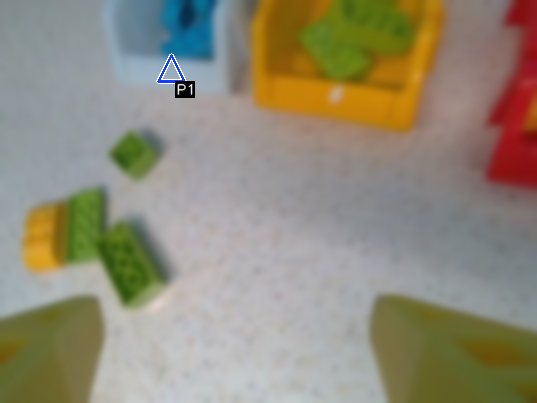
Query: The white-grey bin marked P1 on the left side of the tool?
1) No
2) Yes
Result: 2) Yes
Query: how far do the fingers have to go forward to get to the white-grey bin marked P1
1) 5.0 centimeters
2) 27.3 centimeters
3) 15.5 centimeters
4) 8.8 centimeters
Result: 2) 27.3 centimeters
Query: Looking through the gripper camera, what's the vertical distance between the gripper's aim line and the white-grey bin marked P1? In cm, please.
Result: 0.4 centimeters up
